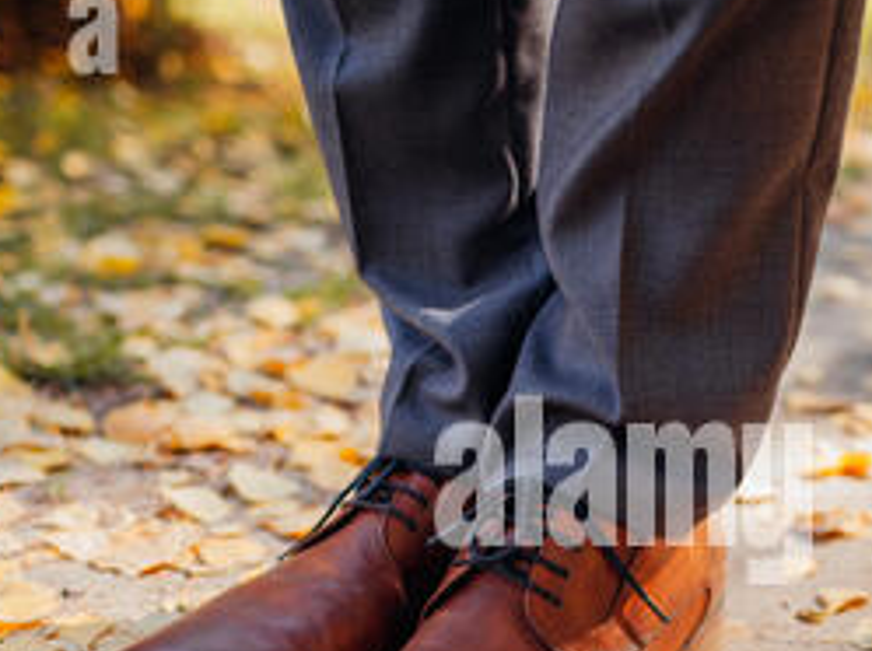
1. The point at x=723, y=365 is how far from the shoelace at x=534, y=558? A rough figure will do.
12 cm
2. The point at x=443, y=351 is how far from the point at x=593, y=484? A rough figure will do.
12 cm
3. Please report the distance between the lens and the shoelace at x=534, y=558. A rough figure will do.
76 cm
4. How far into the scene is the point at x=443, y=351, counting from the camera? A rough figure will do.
84 cm
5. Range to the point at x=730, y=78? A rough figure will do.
70 cm
